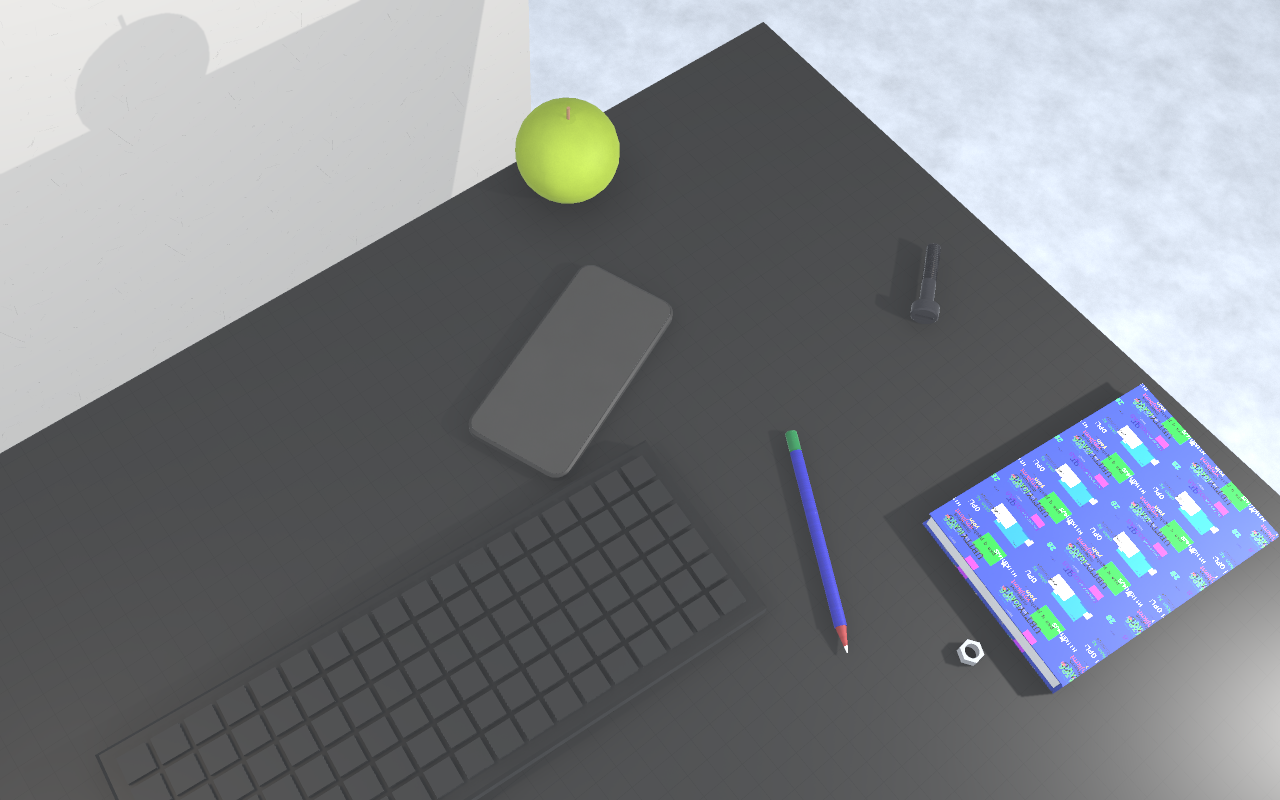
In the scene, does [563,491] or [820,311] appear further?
[820,311]

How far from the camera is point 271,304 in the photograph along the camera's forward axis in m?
0.794

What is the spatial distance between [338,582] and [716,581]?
225 millimetres

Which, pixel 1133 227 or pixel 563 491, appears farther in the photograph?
pixel 1133 227

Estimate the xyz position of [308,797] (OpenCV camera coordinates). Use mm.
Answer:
(-177, 213, 636)

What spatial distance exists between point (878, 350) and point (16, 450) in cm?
55.5

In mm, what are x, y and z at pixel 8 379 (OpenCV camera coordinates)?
(-632, -21, 1190)

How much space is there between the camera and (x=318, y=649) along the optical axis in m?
0.671

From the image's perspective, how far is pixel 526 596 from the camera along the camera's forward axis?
69.3 centimetres

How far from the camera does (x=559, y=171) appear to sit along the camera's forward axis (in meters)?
0.798

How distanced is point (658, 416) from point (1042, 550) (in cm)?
25.2

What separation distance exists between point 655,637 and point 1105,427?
328 mm

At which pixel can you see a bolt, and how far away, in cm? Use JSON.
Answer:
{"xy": [926, 302], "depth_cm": 80.6}

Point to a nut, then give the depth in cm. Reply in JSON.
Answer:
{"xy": [975, 647], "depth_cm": 71.0}

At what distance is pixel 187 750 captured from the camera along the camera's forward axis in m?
0.642

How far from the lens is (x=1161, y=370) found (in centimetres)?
153.2

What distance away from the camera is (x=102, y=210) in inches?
43.53

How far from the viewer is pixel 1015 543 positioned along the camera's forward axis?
0.729 metres

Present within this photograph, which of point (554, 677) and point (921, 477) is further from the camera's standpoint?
point (921, 477)
